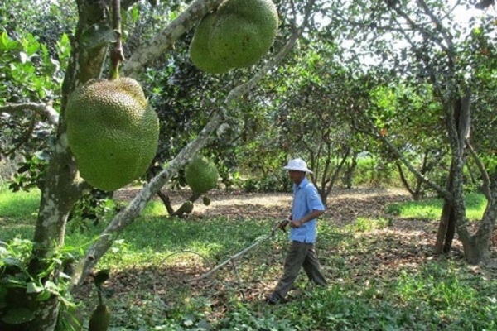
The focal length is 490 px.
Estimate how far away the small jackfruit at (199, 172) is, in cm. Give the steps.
Endpoints: (201, 155), (201, 194)
Real size ≈ 33.8 cm
Size in the image = 194 - 155 = 39 px
Distance from the camera = focal length * real size / size in the image = 490 * 33.8 / 39 = 424.7 cm
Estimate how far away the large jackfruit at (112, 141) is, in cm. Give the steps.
Endpoints: (111, 79), (111, 191)
Real size ≈ 28.7 cm
Size in the image = 191 - 79 = 112 px
Distance from the camera = focal length * real size / size in the image = 490 * 28.7 / 112 = 125.6 cm
